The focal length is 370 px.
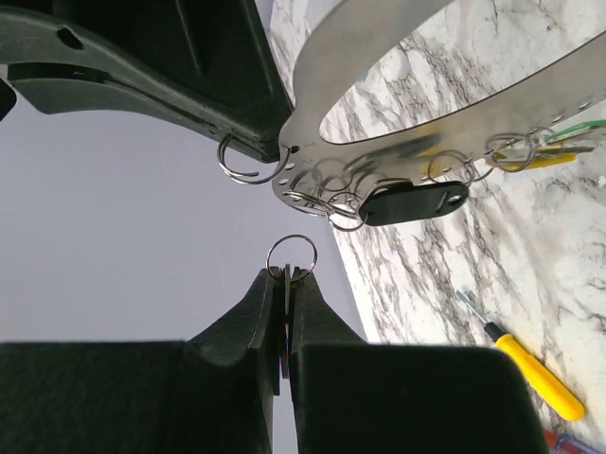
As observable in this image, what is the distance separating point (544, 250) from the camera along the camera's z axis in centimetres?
29.9

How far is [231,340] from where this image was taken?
3.02 inches

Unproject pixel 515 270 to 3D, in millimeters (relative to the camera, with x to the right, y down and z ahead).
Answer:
(189, 35, 333)

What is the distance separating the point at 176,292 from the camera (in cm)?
68.0

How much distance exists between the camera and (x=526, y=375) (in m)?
0.327

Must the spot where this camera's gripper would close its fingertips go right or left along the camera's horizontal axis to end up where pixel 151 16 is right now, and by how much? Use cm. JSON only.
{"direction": "left", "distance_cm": 4.8}

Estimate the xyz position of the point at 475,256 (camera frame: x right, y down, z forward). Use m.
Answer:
(0.173, 0.026, 0.377)

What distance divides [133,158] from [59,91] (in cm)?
63.7

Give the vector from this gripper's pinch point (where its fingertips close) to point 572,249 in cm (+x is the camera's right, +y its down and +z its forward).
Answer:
(20.7, -0.6, 12.7)

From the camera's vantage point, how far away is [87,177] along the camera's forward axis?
0.699 metres

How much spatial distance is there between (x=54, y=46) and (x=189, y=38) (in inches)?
1.89

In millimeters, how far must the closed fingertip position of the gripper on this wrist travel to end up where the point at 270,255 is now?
585

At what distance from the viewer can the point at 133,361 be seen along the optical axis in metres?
0.033

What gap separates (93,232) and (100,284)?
9.8 centimetres

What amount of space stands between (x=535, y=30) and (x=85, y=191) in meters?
0.723

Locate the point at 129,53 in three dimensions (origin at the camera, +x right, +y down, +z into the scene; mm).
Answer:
(-59, -59, 122)

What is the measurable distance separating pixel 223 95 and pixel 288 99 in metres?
0.021

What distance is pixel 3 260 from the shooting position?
0.624 m

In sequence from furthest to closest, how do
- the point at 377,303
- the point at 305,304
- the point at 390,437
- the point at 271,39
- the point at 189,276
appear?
the point at 271,39
the point at 189,276
the point at 377,303
the point at 305,304
the point at 390,437

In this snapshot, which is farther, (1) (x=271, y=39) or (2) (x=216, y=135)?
(1) (x=271, y=39)

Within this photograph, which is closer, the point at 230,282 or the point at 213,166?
the point at 230,282

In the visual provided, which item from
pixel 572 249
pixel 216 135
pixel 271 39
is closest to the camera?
pixel 216 135

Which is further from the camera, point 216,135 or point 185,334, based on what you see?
point 185,334

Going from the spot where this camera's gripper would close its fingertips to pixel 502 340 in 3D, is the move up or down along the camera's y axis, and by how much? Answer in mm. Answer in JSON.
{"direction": "down", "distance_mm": 84}

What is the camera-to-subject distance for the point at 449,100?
0.362 m

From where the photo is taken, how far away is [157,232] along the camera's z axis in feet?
2.306

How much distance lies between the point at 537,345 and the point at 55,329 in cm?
69.2
